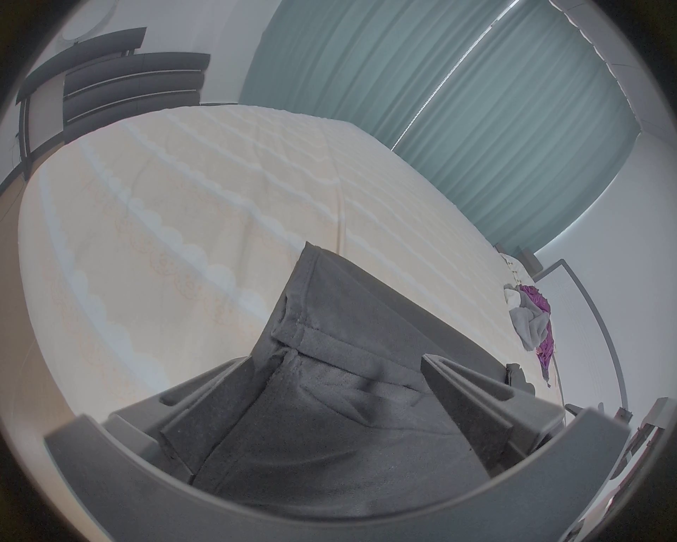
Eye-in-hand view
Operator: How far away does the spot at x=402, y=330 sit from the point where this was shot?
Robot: 17.0 centimetres
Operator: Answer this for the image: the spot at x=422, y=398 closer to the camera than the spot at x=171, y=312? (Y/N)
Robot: N
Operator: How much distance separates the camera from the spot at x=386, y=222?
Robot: 30.2 centimetres
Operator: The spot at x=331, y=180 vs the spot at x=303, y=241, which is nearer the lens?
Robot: The spot at x=303, y=241
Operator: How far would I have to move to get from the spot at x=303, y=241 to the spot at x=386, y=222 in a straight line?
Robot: 17.8 centimetres
